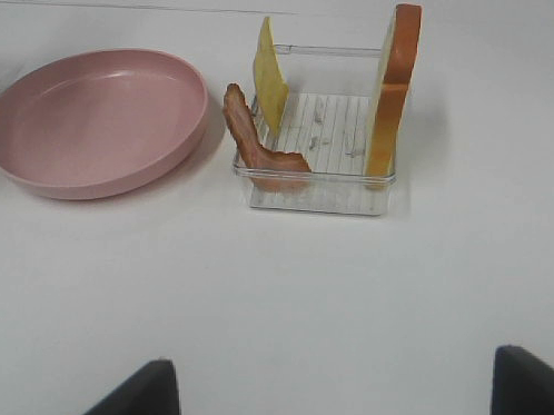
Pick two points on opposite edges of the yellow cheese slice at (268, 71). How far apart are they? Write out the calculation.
Actual size ≈ 9.0 cm
Opposite edges: (260, 31), (279, 127)
Size in the image = √((279 - 260)² + (127 - 31)²) = 98 px
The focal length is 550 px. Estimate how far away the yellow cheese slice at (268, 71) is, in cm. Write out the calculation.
Distance from the camera = focal length · actual size / size in the image = 550 · 9.0 / 98 = 50.5 cm
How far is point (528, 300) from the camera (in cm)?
41.8
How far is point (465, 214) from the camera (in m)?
0.476
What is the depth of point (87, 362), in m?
0.392
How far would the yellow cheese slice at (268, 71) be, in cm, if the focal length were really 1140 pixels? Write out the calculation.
Distance from the camera = focal length · actual size / size in the image = 1140 · 9.0 / 98 = 104.7 cm
